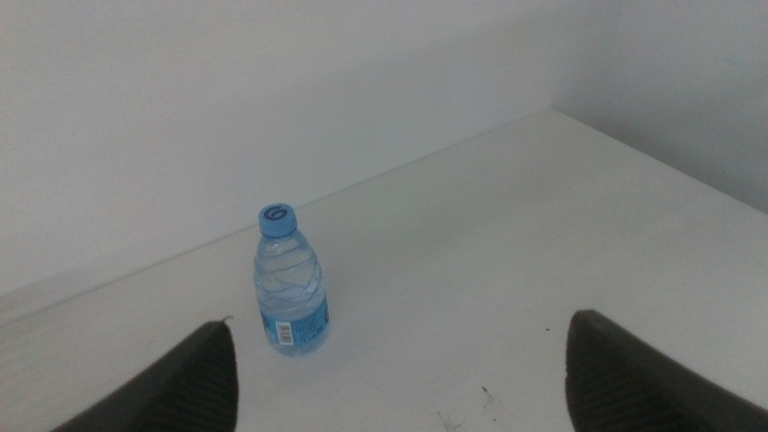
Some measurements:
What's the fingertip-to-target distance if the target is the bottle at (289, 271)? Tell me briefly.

My estimate: 37.2 cm.

